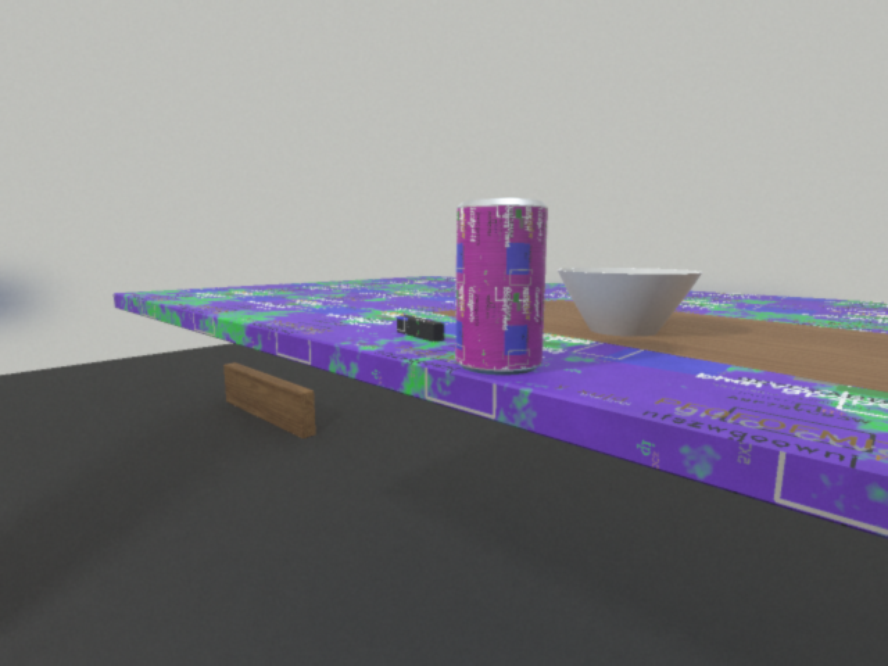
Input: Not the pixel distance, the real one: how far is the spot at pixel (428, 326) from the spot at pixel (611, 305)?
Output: ~0.18 meters
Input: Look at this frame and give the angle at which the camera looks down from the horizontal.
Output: ~10 deg
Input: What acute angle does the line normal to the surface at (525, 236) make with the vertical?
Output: ~90 deg
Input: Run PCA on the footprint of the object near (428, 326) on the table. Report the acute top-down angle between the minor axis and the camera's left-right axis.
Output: ~36 deg
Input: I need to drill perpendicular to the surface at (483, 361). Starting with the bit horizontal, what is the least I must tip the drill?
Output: ~1 deg
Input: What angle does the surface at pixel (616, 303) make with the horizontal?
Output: ~59 deg
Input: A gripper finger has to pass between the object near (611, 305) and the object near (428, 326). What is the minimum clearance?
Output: ~0.14 meters
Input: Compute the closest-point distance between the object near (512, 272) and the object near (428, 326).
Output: ~0.07 meters
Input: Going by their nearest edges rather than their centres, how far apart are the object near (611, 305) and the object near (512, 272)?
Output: ~0.12 meters
